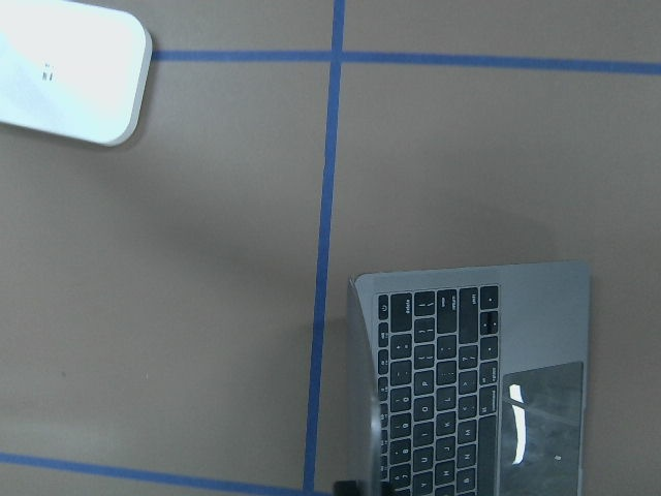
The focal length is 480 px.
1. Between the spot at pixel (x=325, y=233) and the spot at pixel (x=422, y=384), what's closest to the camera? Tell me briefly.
Looks like the spot at pixel (x=422, y=384).
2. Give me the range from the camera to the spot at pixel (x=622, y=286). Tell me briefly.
Estimated at 413 mm.
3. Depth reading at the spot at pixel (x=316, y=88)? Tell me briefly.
Close to 438 mm.
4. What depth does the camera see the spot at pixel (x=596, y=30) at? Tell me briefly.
Roughly 413 mm.
